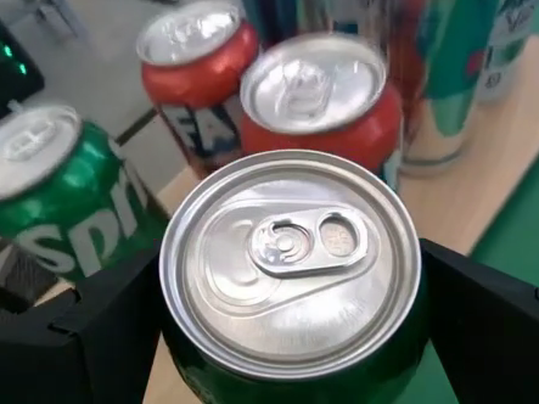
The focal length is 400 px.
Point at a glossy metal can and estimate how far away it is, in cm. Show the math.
Position in the image: (319, 99)
Edges: (242, 80), (401, 119)
Span in pixels = √((401 − 242)² + (119 − 80)²) = 164 px
Physical span ≈ 6.3 cm
Distance from the camera = focal length × physical span / span in pixels = 400 × 6.3 / 164 = 15.4 cm
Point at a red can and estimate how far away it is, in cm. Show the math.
Position in the image: (197, 44)
Edges: (157, 109), (256, 56)
Span in pixels = √((256 − 157)² + (109 − 56)²) = 112 px
Physical span ≈ 5.5 cm
Distance from the camera = focal length × physical span / span in pixels = 400 × 5.5 / 112 = 19.6 cm
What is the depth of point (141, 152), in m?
1.76
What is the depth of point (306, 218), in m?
0.09
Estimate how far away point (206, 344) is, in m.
0.07
